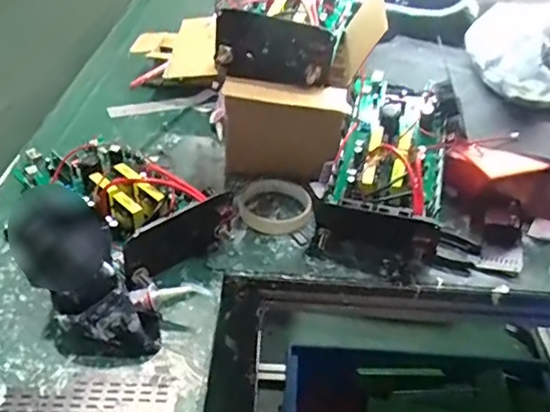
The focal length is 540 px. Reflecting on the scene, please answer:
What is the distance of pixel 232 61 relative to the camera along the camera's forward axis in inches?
24.31

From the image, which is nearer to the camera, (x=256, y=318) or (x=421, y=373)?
(x=256, y=318)

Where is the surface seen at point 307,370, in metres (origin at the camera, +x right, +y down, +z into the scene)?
(0.061, 0.311, 1.030)

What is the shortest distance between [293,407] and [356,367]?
14.3 centimetres

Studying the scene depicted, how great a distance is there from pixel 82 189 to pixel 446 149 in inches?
17.39

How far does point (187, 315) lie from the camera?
0.524 meters

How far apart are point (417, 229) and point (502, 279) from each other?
0.385ft

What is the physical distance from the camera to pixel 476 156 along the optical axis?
25.78 inches

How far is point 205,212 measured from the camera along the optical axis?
1.920ft

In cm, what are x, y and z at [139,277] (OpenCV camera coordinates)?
(-13.2, 7.0, 53.2)

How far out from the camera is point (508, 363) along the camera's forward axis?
106.5 cm

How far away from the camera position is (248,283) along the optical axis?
0.577 m

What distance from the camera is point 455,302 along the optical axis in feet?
1.916

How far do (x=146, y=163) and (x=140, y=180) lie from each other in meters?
0.086

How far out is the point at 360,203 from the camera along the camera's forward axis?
0.574 metres

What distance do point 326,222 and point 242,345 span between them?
0.185 meters

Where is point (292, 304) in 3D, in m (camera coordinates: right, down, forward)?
(0.020, 0.111, 0.612)

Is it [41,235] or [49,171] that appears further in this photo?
[49,171]

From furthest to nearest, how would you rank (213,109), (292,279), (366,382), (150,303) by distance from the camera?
(366,382), (213,109), (292,279), (150,303)

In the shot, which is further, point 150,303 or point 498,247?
point 498,247

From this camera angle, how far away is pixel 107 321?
0.470 m

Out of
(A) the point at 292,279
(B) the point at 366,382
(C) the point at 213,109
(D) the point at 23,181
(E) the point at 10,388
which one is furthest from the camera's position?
(B) the point at 366,382

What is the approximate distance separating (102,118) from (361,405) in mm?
690
